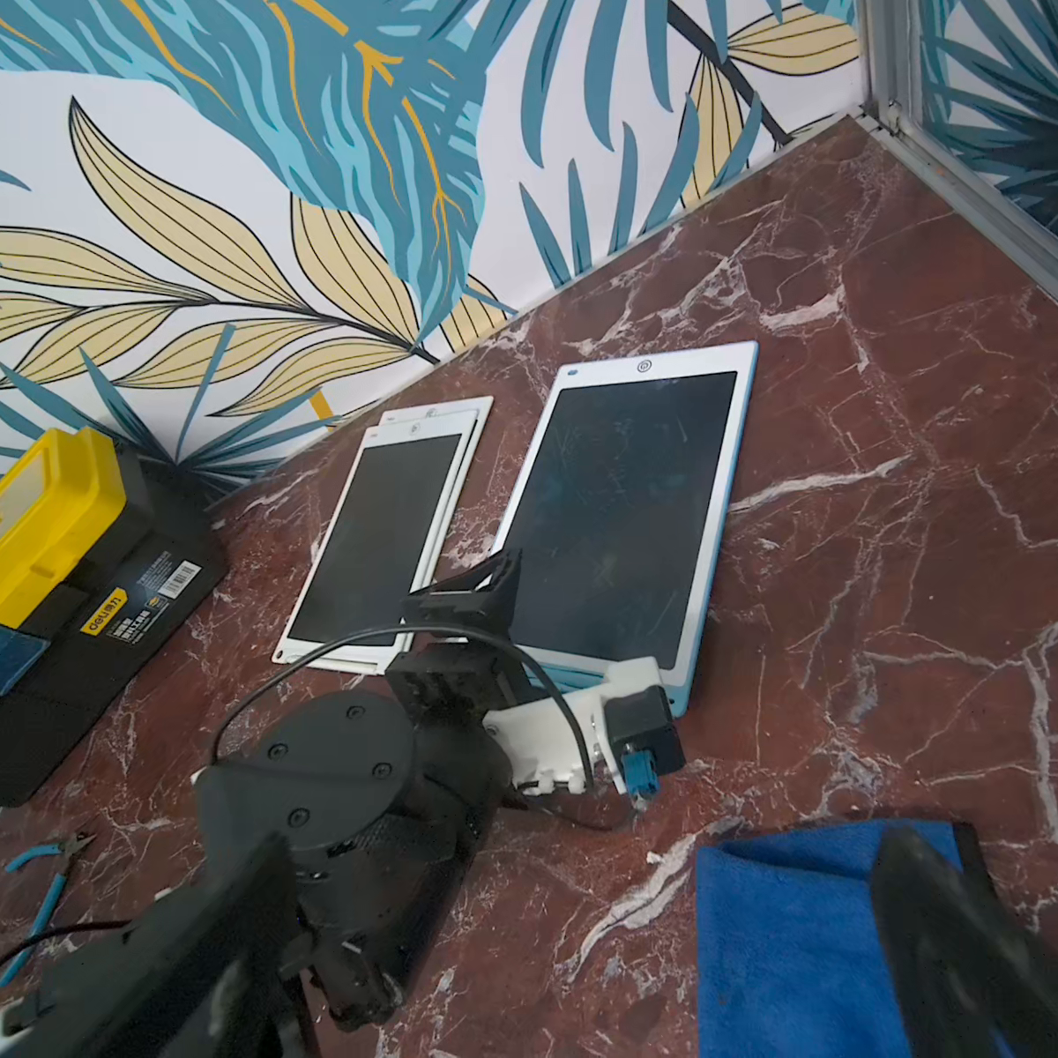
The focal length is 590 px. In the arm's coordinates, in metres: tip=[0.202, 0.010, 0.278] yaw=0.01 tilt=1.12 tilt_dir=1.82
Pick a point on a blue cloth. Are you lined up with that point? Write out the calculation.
Blue cloth: pixel (795, 982)
Spot straight below the gripper: (820, 931)
Gap right in the image: about -0.015 m
Gap up in the image: about -0.019 m
Image right, in the arm's axes = (cos(yaw), sin(yaw)) = (cos(0.01), sin(0.01)) = (1.000, 0.010)
Image up, in the arm's axes = (-sin(yaw), cos(yaw)) = (-0.010, 1.000)
Move = gap right * image right + gap up * image up = -0.015 * (1.000, 0.010) + (-0.019) * (-0.010, 1.000) = (-0.015, -0.019) m
Target = tip + move = (0.202, 0.010) + (-0.015, -0.019) = (0.187, -0.009) m
Length of the move = sqrt((-0.015)^2 + (-0.019)^2) = 0.024 m
Lined up (within 0.02 m)? 0.024 >= 0.02, so no
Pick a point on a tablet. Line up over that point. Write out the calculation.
Tablet: pixel (619, 501)
Spot straight below the gripper: (820, 931)
Gap right in the image: about -0.093 m
Gap up in the image: about 0.268 m
Image right, in the arm's axes = (cos(yaw), sin(yaw)) = (cos(0.01), sin(0.01)) = (1.000, 0.010)
Image up, in the arm's axes = (-sin(yaw), cos(yaw)) = (-0.010, 1.000)
Move = gap right * image right + gap up * image up = -0.093 * (1.000, 0.010) + 0.268 * (-0.010, 1.000) = (-0.096, 0.267) m
Target = tip + move = (0.202, 0.010) + (-0.096, 0.267) = (0.106, 0.277) m
Length of the move = sqrt((-0.096)^2 + 0.267^2) = 0.284 m
Lined up before moving (within 0.02 m)? 0.284 >= 0.02, so no
